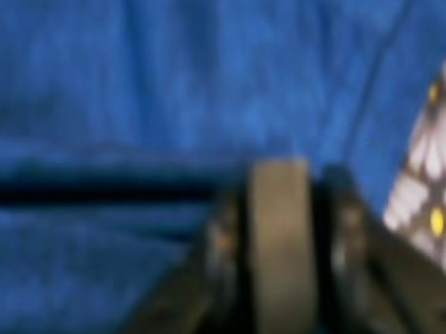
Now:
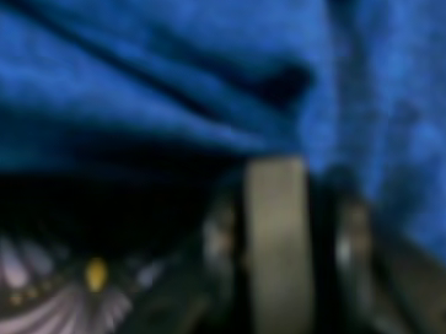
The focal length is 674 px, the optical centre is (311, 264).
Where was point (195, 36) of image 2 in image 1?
out of view
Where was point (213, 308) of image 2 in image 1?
on the gripper
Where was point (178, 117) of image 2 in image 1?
out of view
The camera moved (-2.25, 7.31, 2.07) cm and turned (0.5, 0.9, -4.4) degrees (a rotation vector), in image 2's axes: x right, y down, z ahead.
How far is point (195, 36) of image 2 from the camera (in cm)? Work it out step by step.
In image 1: out of view, so can't triangulate
Depth by eye ≈ 11.4 cm
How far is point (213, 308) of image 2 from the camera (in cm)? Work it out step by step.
In image 1: it moves with the camera, so can't triangulate
Depth by eye ≈ 8.9 cm
